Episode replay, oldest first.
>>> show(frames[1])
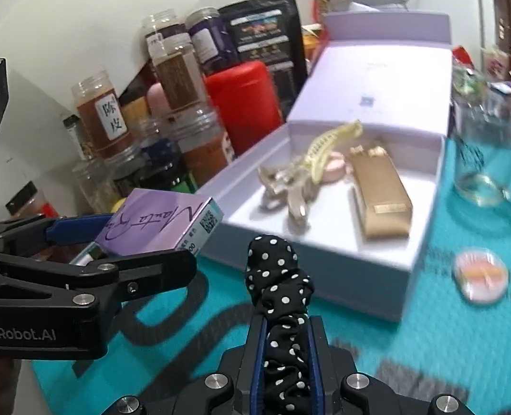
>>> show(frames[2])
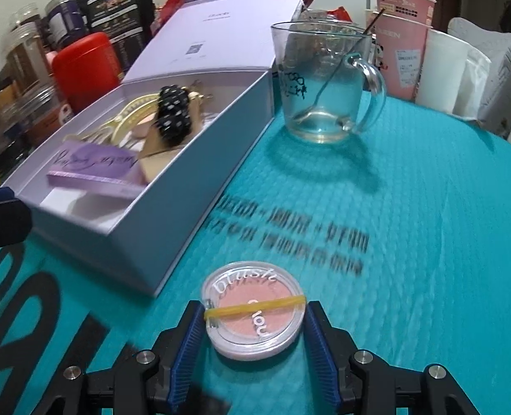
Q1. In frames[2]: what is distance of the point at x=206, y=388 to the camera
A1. 0.101 m, roughly.

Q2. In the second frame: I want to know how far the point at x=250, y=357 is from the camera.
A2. I'd estimate 0.094 m.

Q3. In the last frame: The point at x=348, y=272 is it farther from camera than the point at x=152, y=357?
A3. Yep

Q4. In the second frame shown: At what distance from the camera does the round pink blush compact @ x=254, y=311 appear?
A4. Approximately 0.109 m.

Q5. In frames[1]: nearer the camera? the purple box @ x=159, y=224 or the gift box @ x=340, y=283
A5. The purple box.

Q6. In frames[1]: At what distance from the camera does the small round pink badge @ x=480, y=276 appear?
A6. I'd say 0.181 m.

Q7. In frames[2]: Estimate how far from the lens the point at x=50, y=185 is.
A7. The depth is 0.158 m.

